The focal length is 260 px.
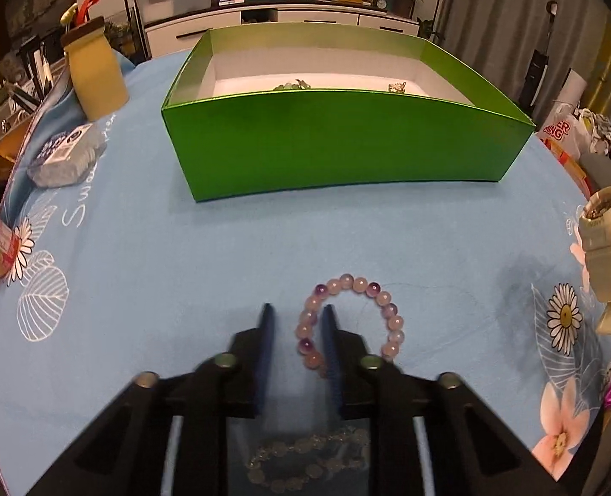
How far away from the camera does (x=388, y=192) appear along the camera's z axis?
17.5 centimetres

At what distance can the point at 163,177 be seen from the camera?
0.564 ft

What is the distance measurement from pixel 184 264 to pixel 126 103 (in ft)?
0.899

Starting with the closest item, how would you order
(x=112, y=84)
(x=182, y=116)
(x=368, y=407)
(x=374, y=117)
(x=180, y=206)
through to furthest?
(x=368, y=407) → (x=182, y=116) → (x=374, y=117) → (x=180, y=206) → (x=112, y=84)

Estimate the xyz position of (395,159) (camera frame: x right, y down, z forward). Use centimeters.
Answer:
(6.0, -5.8, 15.9)

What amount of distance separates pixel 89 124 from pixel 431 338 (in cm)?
32.8

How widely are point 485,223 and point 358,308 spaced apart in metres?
0.130

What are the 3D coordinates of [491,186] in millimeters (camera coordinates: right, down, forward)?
(173, -56, 194)

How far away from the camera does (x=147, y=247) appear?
0.141 m

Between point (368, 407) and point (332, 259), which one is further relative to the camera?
point (332, 259)

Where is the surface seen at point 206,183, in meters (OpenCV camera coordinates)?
(-0.060, -0.039, 0.149)

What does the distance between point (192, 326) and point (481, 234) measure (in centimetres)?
20.2

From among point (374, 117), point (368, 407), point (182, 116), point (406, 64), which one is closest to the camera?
point (368, 407)

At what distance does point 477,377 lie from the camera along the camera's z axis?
113mm

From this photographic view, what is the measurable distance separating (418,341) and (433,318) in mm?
17

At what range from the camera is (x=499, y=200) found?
186 millimetres

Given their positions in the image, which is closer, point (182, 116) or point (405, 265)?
point (182, 116)

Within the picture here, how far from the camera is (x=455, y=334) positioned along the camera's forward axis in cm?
12.6

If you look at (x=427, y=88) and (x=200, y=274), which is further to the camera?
(x=427, y=88)

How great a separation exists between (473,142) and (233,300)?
0.192 m

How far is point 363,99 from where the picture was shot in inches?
4.58

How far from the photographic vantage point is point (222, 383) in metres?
0.071

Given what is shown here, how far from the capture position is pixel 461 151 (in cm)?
15.8
